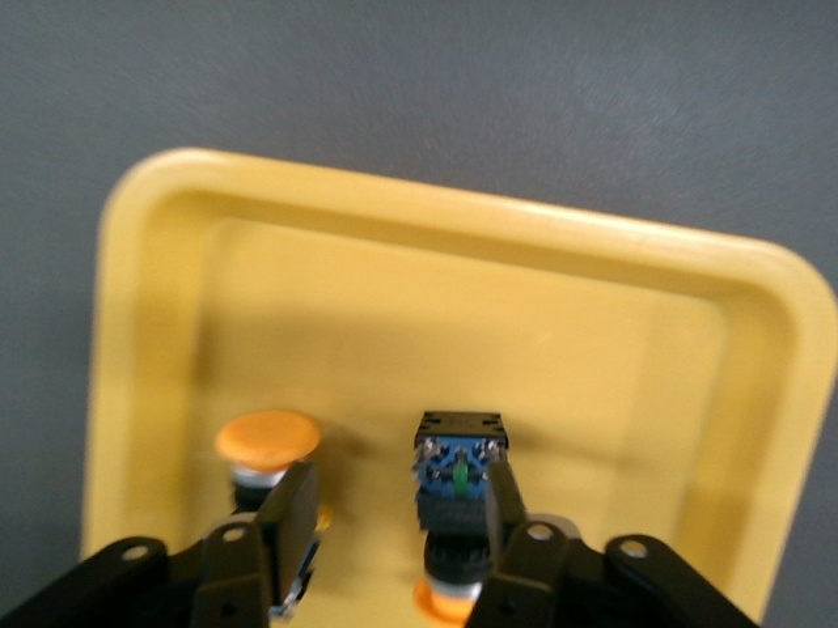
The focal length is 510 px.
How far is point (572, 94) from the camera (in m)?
0.195
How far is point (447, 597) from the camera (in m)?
0.194
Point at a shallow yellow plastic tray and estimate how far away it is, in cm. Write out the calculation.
Position in the image: (652, 360)
Endpoints: (94, 362), (803, 475)
Size in pixels = sqrt((803 - 94)**2 + (475 - 362)**2) = 718 px
Physical size ~ 26.5 cm
Distance from the camera = focal length * physical size / size in pixels = 510 * 26.5 / 718 = 18.8 cm
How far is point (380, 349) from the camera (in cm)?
21.4
